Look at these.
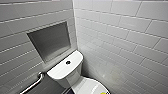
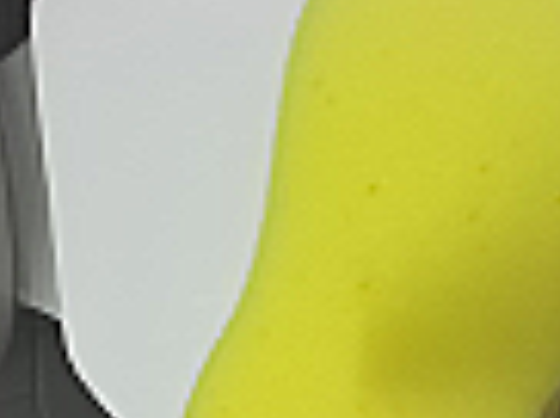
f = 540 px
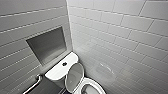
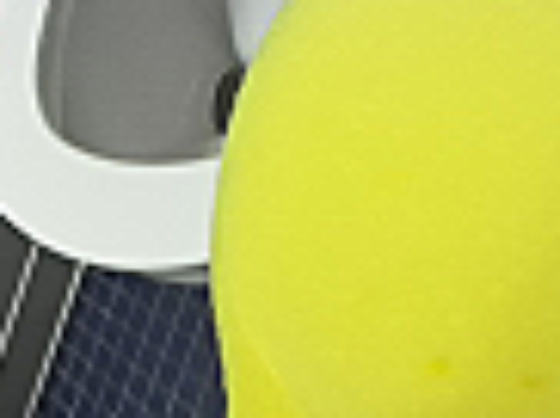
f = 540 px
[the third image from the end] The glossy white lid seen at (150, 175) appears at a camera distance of 12 inches.
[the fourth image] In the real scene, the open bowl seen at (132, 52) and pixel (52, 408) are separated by 32 inches, point to point.
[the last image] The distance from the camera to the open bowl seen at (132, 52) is 22 inches.
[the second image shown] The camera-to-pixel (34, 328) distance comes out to 27 inches.
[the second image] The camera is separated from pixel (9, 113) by 19 inches.
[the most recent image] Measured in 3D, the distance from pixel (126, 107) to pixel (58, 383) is 30 inches.
